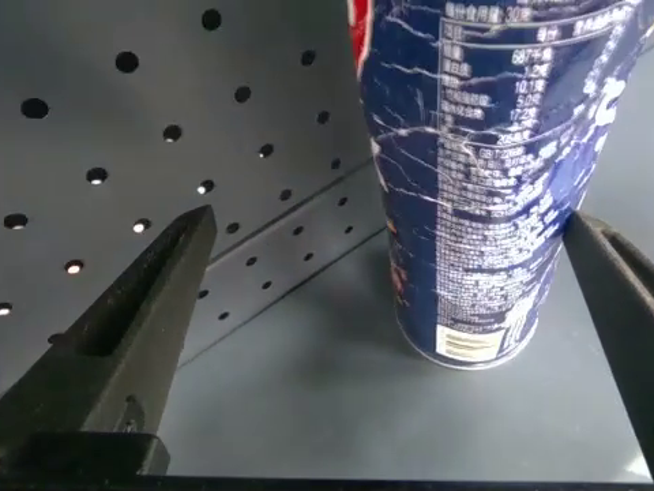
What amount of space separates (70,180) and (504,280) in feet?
0.41

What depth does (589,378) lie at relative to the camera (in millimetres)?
185

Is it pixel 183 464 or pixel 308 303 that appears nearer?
pixel 183 464

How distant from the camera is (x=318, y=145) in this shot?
172mm

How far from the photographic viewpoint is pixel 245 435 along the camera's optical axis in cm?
19.3

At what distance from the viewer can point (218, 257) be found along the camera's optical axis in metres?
0.18

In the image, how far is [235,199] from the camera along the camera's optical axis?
6.57 inches

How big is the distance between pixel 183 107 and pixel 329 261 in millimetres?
118

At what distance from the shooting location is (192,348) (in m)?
0.21

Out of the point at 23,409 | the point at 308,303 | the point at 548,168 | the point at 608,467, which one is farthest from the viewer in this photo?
the point at 308,303

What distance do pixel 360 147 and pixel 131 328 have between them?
12.7 cm

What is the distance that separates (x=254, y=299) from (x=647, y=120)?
0.839ft

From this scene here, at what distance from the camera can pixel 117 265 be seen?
15.7cm

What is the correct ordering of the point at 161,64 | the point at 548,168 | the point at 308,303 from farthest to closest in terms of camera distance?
the point at 308,303
the point at 161,64
the point at 548,168

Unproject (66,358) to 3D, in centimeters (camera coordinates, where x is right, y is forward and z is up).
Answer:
(-4.5, 7.9, -1.9)

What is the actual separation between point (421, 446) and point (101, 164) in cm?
15.5

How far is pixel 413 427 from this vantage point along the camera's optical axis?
0.603 ft

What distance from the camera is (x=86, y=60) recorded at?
0.361ft

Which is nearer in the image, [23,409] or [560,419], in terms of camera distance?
[23,409]

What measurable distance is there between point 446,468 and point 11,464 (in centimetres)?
15.5

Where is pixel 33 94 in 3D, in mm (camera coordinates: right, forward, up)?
(-69, 109, 36)

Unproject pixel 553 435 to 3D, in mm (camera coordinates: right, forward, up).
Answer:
(93, 175, -78)

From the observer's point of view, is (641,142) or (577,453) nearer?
(577,453)
